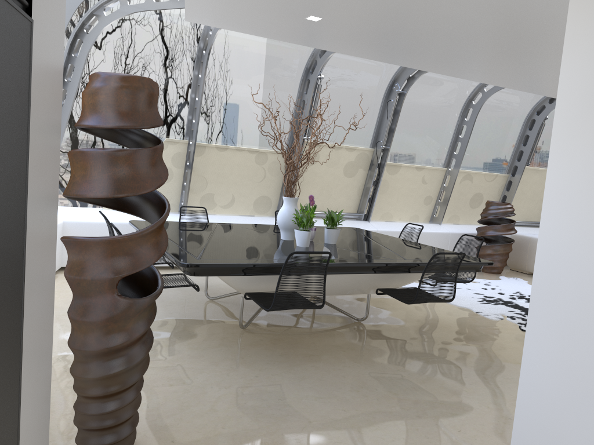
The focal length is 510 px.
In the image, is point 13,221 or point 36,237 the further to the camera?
point 36,237

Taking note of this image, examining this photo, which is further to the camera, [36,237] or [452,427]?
[452,427]

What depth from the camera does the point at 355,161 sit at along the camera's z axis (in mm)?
8218

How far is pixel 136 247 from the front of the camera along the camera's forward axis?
2332mm

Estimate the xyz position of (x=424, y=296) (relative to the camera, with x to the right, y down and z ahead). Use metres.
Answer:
(1.13, 0.66, 4.55)

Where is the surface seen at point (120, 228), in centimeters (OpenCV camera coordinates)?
(-224, 8, 654)

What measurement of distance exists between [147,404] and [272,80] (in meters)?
5.16

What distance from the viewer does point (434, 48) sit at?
5.55 metres

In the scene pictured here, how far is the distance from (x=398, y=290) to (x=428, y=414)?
1537 mm

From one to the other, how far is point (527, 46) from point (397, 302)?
10.2 feet

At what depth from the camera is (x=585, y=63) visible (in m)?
2.19

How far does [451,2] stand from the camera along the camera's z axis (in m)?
4.10

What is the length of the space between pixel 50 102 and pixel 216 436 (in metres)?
1.94

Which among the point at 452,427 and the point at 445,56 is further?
the point at 445,56

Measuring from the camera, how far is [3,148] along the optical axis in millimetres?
1220

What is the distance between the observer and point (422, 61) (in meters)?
6.22

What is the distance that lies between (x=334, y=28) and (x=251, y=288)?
2725 millimetres

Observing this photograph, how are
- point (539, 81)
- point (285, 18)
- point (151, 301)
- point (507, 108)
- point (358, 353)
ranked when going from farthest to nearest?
point (507, 108) → point (539, 81) → point (285, 18) → point (358, 353) → point (151, 301)

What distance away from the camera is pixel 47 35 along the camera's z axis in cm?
159

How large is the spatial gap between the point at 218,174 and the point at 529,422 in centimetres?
567

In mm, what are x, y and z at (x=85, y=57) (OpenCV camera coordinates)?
(-2433, -1899, 5920)

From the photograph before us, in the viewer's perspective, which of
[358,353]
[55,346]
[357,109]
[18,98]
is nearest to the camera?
[18,98]

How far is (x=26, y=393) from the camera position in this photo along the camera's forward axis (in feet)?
5.28
